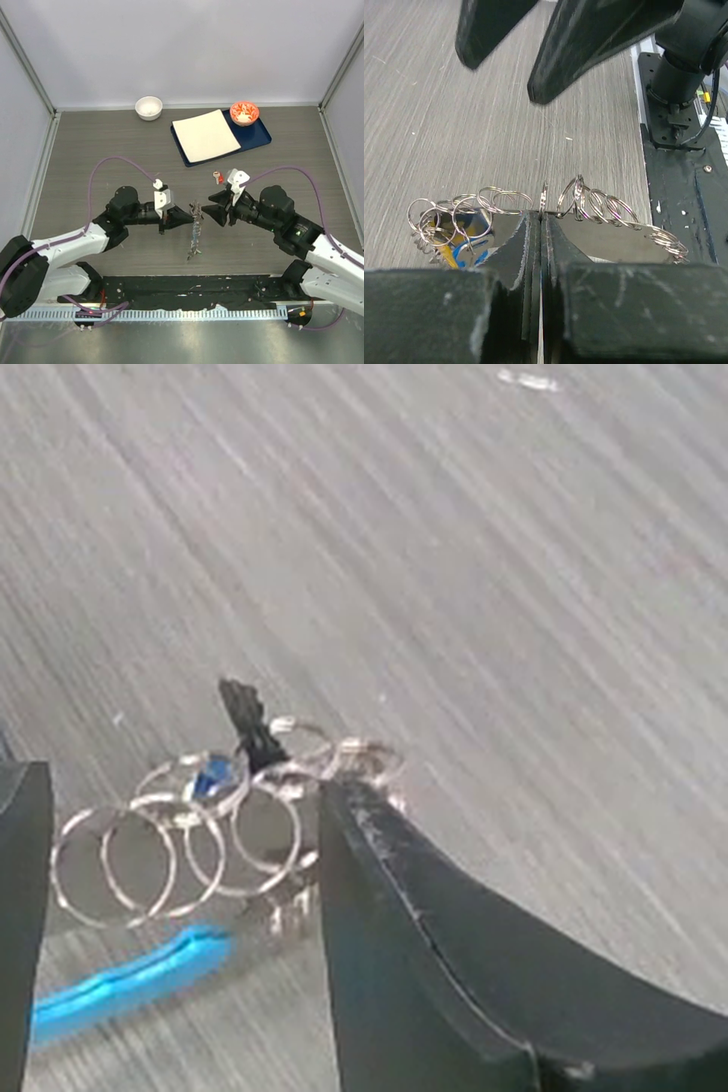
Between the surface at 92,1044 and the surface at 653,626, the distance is nine inches.
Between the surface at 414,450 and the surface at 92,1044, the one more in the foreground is the surface at 92,1044.
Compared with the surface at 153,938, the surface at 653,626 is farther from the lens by two inches.
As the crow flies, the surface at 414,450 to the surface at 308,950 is seven inches.
